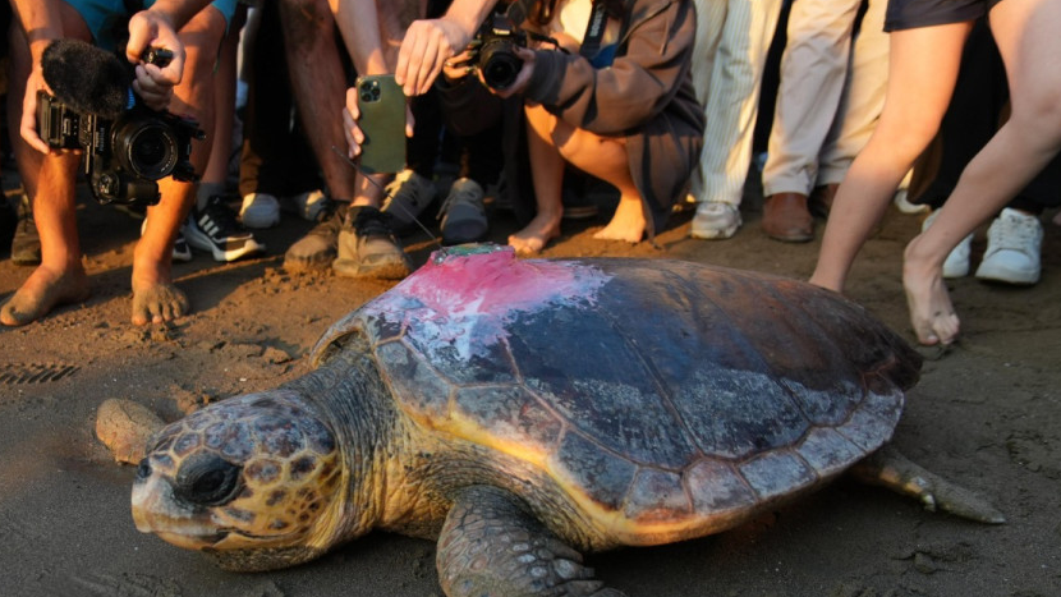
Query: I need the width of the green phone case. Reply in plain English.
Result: The green phone case is roughly 0.2 feet across.
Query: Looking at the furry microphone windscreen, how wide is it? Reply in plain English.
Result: From the image, the width of the furry microphone windscreen is estimated at 0.3 feet.
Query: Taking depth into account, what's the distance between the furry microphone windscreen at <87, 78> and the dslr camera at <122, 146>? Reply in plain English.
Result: The furry microphone windscreen at <87, 78> and the dslr camera at <122, 146> are 0.3 feet apart.
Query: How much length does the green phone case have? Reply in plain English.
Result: Lengthwise, the green phone case comes in at around 0.5 feet.
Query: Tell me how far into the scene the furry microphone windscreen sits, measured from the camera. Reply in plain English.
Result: The z-distance from the camera to the furry microphone windscreen is 4.5 feet.
